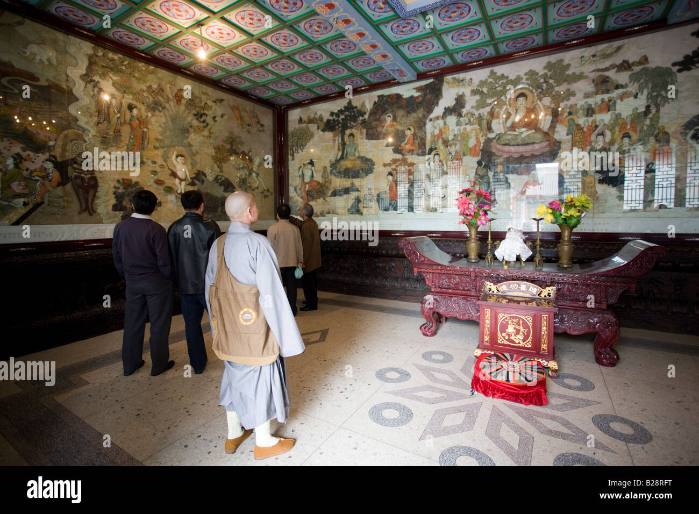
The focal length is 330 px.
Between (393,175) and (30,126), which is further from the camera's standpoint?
(393,175)

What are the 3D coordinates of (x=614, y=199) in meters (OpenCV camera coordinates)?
(4.21, -0.92, 5.17)

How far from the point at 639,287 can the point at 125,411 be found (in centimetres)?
662

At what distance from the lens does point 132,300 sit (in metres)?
3.31

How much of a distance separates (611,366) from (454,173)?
413 cm

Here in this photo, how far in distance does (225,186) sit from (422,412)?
621 centimetres

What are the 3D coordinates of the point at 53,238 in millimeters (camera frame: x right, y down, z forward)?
(-4213, -264, 4633)

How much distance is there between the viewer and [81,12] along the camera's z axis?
14.8 feet

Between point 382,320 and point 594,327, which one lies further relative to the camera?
point 382,320

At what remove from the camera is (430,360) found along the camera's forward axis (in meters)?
3.69

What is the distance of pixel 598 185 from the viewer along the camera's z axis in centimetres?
527

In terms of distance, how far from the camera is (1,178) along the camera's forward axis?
13.6ft

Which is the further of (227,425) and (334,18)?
(334,18)

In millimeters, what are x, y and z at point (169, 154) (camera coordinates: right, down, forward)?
(-3336, -1904, 6020)

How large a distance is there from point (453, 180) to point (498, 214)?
42.6 inches

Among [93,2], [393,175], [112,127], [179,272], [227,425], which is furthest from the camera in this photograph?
[393,175]

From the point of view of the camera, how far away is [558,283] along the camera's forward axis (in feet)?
12.2

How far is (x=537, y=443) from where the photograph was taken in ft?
7.42

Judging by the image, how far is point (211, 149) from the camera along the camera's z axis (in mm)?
6781

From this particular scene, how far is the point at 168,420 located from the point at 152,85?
5735 millimetres

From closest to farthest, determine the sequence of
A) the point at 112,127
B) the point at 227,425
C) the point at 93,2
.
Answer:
1. the point at 227,425
2. the point at 93,2
3. the point at 112,127

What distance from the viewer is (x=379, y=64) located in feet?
19.9
